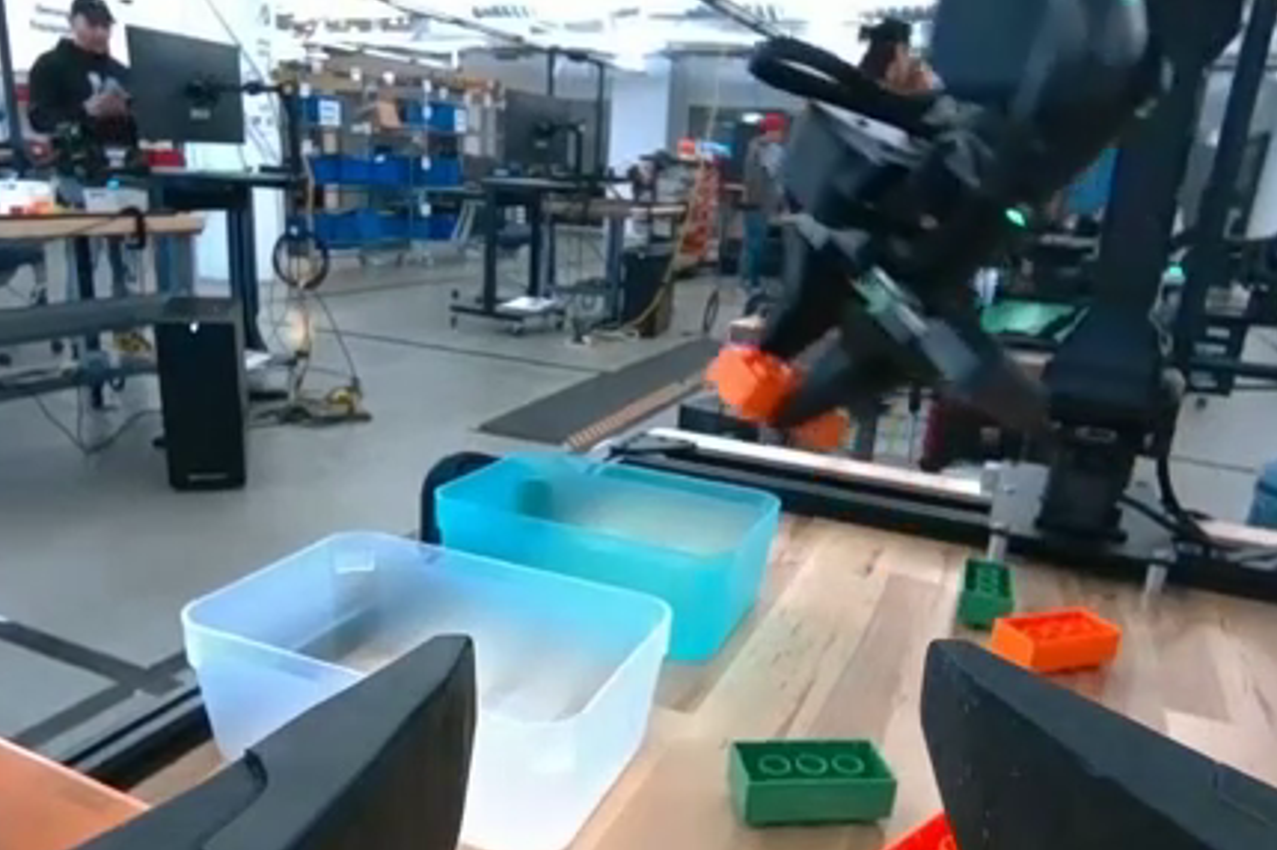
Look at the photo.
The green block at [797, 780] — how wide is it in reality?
A grasp on the green block at [797, 780] requires a jaw opening of about 1.3 inches.
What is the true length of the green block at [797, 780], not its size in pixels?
The longest side of the green block at [797, 780] is approximately 2.6 inches.
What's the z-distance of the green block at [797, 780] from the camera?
The green block at [797, 780] appears at a camera distance of 15.4 inches.
